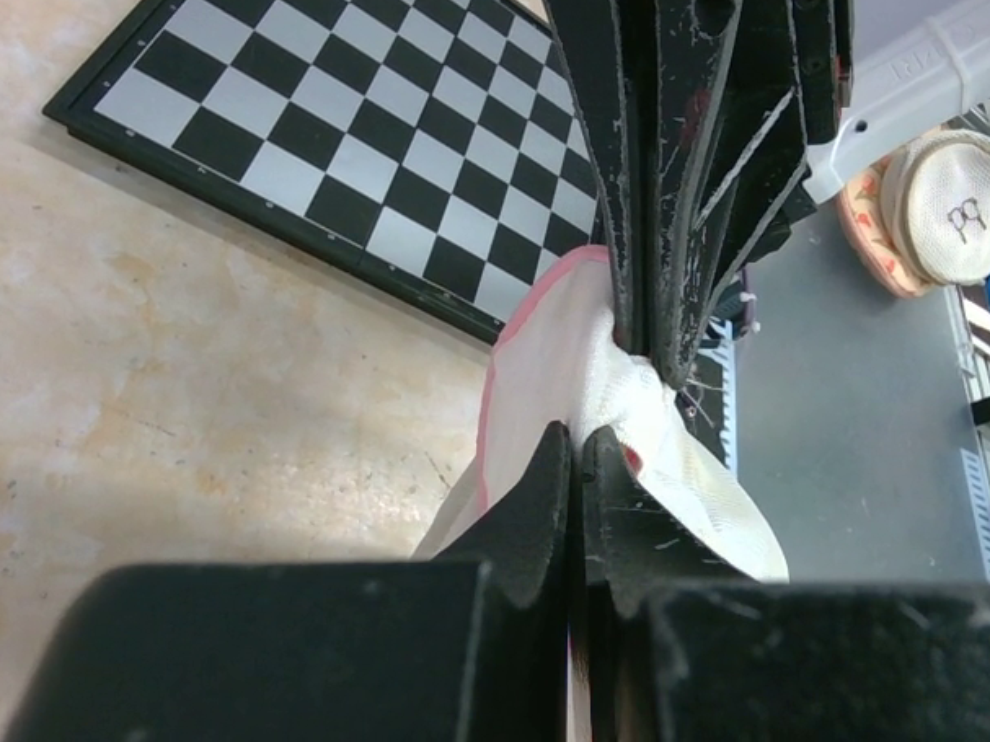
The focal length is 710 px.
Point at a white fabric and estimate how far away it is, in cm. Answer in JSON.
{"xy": [953, 188], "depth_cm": 77.1}
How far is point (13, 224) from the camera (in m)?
0.320
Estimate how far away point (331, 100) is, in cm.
43.1
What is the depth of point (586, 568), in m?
0.078
